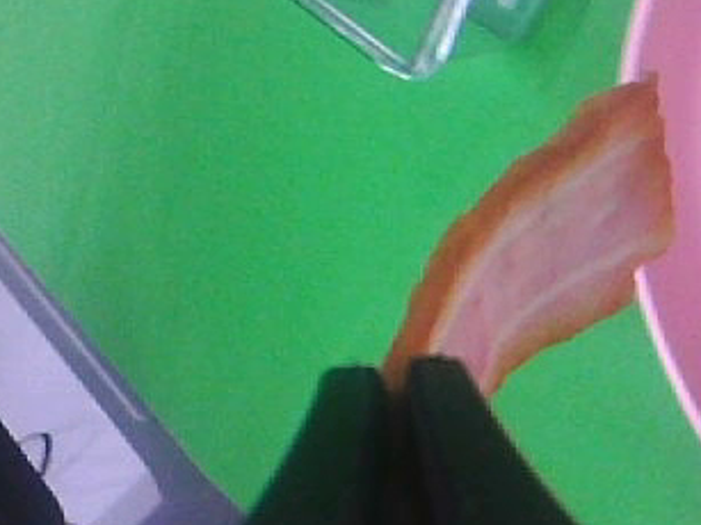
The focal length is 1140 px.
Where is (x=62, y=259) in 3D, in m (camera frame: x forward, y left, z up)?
(0.488, 0.121, 0.002)

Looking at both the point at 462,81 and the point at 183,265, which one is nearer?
the point at 462,81

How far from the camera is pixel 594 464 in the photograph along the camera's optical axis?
1.046 ft

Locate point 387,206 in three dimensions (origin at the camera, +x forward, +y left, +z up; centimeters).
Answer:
(35.8, -1.1, 1.8)

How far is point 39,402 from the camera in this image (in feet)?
2.996

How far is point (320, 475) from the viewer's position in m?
0.095

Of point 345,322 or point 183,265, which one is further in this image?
point 183,265

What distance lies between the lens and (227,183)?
408mm

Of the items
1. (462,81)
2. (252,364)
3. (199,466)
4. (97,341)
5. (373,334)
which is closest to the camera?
(462,81)

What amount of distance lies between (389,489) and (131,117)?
354mm

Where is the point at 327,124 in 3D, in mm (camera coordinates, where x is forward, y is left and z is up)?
(370, 7, 45)

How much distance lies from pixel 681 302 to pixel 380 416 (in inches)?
6.96

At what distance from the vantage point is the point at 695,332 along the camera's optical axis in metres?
0.266

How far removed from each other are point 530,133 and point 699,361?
0.083 metres

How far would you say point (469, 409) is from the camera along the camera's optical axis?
106mm

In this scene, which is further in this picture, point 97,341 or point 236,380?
point 97,341

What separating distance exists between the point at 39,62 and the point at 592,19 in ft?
0.876

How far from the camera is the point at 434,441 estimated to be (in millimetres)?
100

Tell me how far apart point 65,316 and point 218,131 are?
13.2 cm

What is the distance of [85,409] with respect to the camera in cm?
87.3

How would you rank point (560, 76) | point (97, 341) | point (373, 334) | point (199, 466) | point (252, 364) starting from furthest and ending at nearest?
point (97, 341)
point (199, 466)
point (252, 364)
point (373, 334)
point (560, 76)

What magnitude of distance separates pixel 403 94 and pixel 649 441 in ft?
0.404

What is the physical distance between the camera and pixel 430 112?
340 mm
